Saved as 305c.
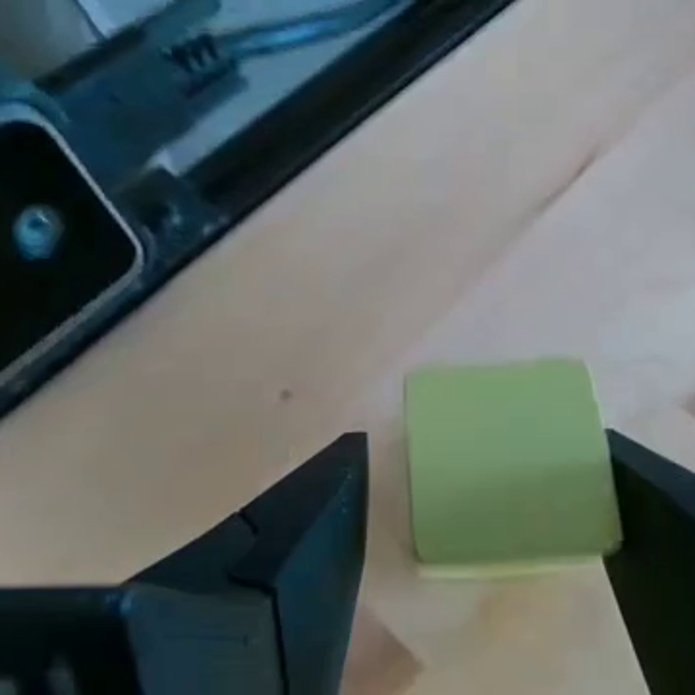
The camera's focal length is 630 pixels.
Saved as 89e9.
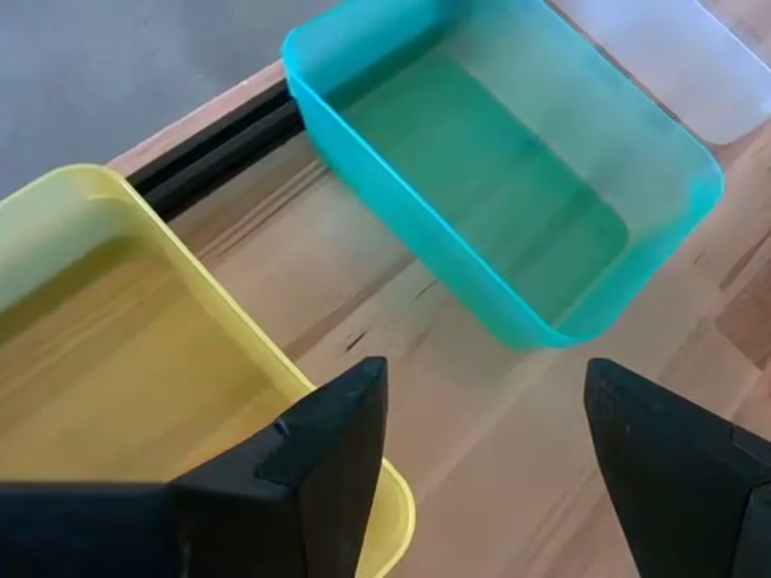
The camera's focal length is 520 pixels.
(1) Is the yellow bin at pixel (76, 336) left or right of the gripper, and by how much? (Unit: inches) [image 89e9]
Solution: It's 7.0 in left.
